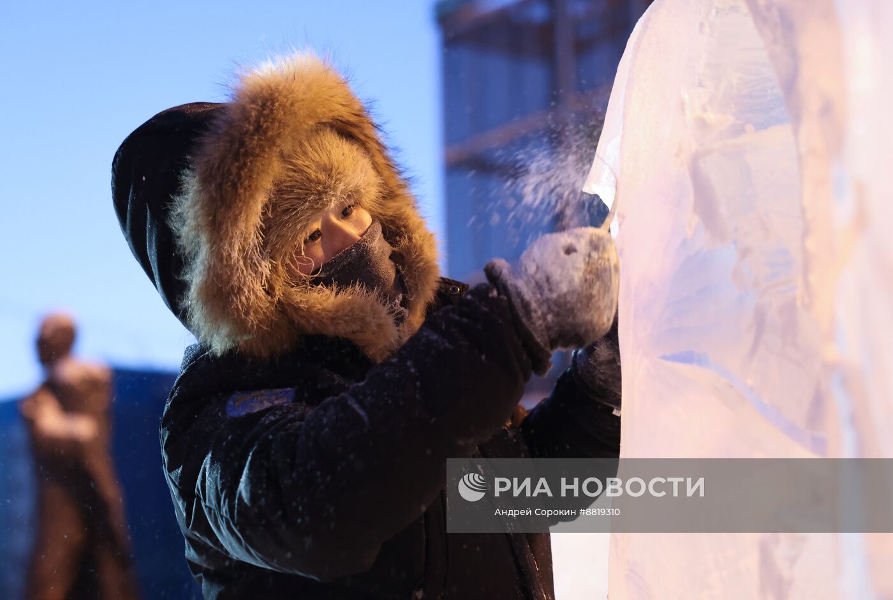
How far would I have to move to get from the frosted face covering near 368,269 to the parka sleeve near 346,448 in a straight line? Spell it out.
thirty-six centimetres
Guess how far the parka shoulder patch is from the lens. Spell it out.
one hundred thirty-two centimetres
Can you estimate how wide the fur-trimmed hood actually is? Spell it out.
thirty-four centimetres
